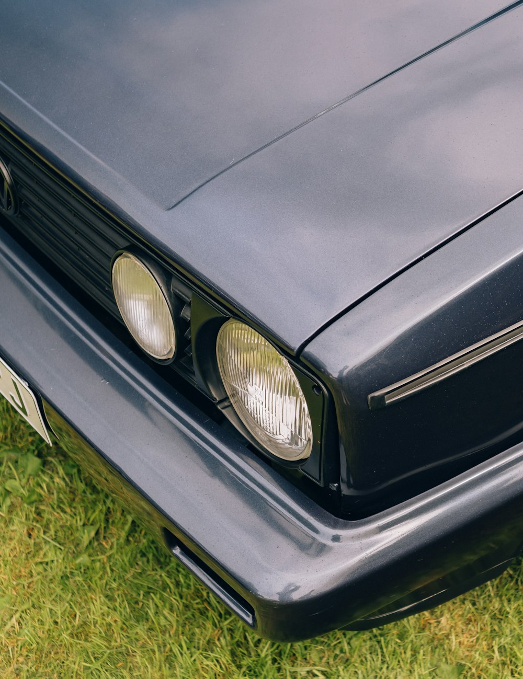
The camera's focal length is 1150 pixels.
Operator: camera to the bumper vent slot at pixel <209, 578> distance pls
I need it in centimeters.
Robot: approx. 130.0 cm
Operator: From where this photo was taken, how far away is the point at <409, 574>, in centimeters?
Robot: approx. 124.5 cm
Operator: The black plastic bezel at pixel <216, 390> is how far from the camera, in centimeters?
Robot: approx. 131.2 cm
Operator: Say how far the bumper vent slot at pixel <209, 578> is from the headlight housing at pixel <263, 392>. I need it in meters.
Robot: approx. 0.227 m
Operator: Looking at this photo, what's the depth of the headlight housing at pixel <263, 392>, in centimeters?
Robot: approx. 124.9 cm
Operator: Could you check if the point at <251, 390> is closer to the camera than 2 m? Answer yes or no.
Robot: yes
